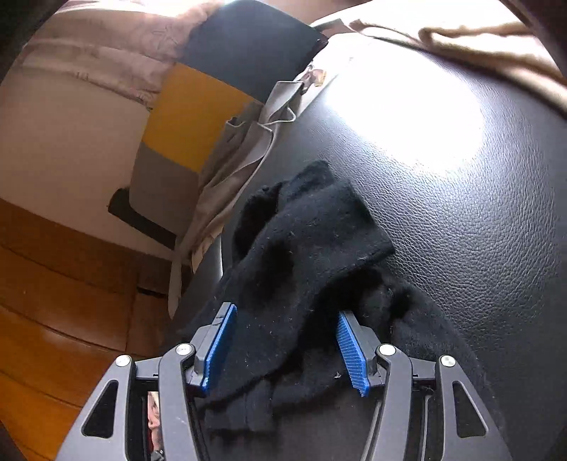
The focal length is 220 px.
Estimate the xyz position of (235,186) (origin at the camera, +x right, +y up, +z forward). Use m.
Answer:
(-0.143, 0.171, 0.639)

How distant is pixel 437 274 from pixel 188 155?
34.86 inches

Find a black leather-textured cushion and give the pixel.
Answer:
(478, 220)

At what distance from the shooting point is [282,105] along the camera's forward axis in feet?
1.611

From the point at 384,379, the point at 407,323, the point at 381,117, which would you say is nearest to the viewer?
the point at 384,379

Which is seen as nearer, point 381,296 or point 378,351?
point 378,351

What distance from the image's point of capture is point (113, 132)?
2.227ft

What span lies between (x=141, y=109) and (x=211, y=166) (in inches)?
18.75

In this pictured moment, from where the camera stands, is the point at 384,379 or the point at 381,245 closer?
the point at 384,379

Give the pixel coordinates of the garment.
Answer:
(312, 255)

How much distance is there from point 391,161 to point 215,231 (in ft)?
2.165

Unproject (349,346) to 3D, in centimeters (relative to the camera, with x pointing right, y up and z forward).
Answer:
(3.1, -4.8, 8.9)

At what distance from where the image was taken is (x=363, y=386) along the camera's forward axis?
63mm

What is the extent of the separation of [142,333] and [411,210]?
1.297m

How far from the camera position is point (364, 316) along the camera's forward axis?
0.109 meters

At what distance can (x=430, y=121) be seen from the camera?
0.408 ft

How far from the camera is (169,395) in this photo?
0.048 meters

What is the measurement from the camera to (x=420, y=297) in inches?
4.03

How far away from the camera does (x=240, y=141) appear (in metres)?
0.657
